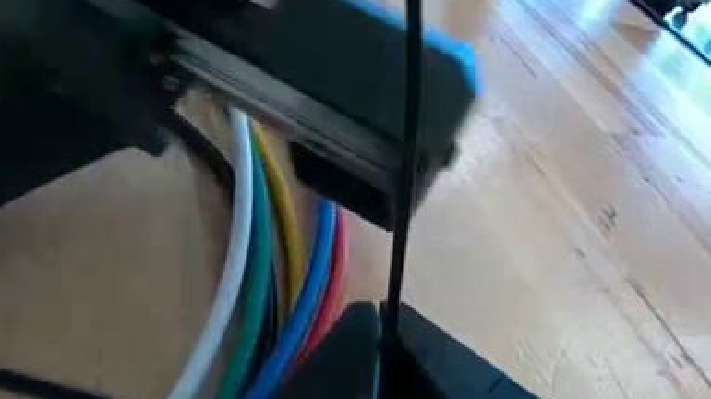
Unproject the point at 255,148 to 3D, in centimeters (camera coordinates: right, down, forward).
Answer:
(-2.9, -1.5, 17.5)

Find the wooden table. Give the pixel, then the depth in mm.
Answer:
(623, 263), 195 mm

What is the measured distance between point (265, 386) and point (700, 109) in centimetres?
29.0

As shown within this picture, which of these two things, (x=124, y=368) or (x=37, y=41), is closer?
(x=37, y=41)

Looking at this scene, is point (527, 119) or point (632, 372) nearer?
point (632, 372)

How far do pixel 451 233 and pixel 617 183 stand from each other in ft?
0.295

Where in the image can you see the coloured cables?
(259, 287)

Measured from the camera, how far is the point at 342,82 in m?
0.087

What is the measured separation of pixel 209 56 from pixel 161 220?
0.067 m

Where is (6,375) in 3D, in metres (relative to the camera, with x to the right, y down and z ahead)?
(-0.065, 0.033, 0.107)

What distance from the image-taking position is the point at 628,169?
24.4 cm

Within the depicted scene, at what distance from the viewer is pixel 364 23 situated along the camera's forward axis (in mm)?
90

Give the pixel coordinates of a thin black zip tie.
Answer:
(412, 47)

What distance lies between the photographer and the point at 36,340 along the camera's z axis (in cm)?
11.4

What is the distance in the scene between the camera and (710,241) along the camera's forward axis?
0.730ft

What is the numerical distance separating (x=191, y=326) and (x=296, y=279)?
0.029m

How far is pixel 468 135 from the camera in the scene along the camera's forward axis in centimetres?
22.5

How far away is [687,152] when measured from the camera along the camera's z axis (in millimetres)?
273

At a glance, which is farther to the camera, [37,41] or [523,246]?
[523,246]

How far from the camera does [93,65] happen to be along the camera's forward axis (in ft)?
0.308
